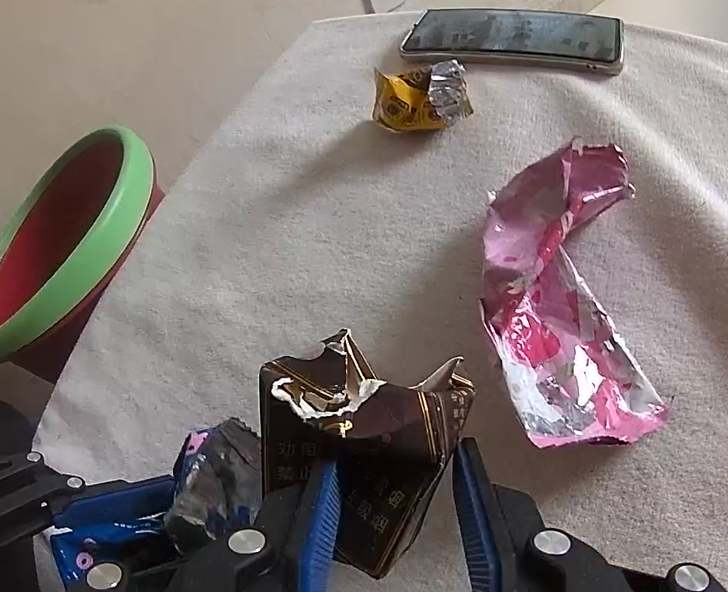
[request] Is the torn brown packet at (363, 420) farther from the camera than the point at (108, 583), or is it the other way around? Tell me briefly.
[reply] The torn brown packet at (363, 420) is farther.
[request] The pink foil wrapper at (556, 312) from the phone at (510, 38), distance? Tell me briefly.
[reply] The distance is about 0.226 m.
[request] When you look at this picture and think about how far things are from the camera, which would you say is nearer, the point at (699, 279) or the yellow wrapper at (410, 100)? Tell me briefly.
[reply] The closer one is the point at (699, 279).
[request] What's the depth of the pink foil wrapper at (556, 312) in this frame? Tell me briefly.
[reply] Maybe 0.179 m.
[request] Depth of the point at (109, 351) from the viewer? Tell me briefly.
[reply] About 0.279 m from the camera.
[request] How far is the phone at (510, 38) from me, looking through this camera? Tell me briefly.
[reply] 0.293 m, roughly.
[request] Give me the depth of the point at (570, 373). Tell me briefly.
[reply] The depth is 0.165 m.
